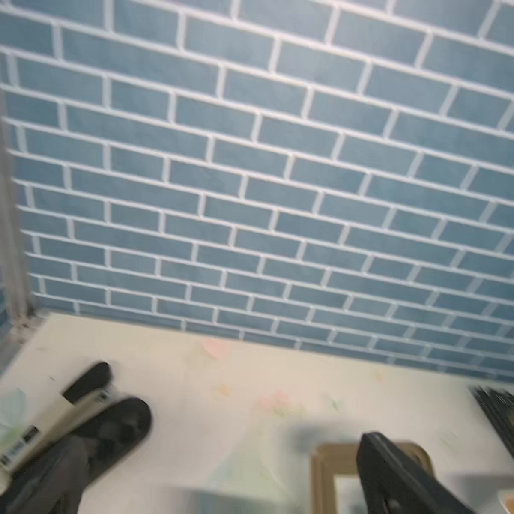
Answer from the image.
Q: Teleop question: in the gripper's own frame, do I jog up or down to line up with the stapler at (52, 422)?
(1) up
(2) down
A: (2) down
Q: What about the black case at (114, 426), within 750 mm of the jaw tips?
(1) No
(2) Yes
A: (2) Yes
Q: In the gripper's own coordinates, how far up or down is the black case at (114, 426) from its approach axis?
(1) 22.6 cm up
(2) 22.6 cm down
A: (2) 22.6 cm down
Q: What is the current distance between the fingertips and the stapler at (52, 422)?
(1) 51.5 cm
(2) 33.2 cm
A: (2) 33.2 cm
